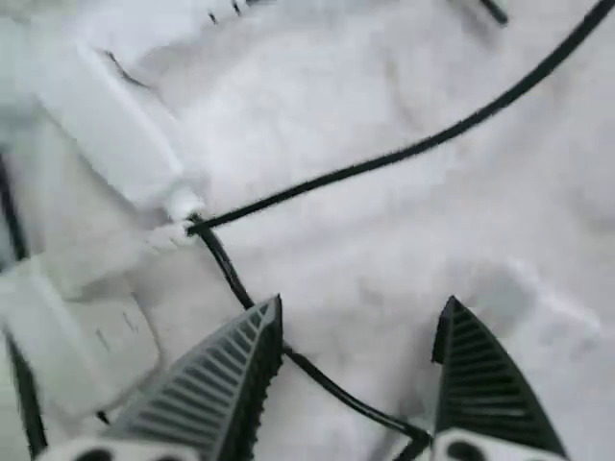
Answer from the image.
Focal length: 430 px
the white plugs at (105, 126) vs the spot at pixel (350, 326), which is further away
Reply in plain English.
Farther: the spot at pixel (350, 326)
Range to the spot at pixel (277, 399) in meters? Reply in plain English.
I'd say 0.154 metres.
Length of the straight line joining the white plugs at (105, 126) and the spot at pixel (161, 313) in meters? Reply in plain English.
It's about 0.069 metres.
How far does the spot at pixel (161, 313) lie from the point of view of this shot in meters? Reply in plain English.
It's 0.155 metres away.
How far away does the spot at pixel (263, 268) sit from the point where this was shot in meters? Reply in plain English.
Depth: 0.147 metres.
I'd like the distance from the camera to the spot at pixel (315, 146). I need it in meters. Reply in plain English.
Somewhere near 0.139 metres.
